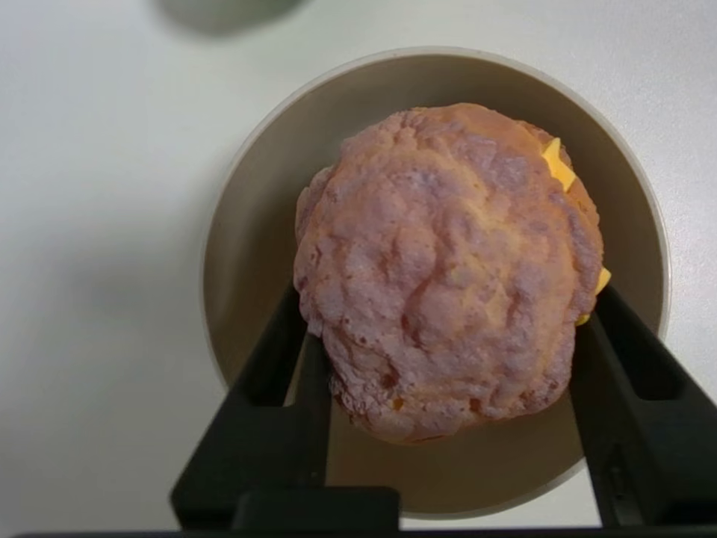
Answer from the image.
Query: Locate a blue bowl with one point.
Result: Can't see any blue bowl.
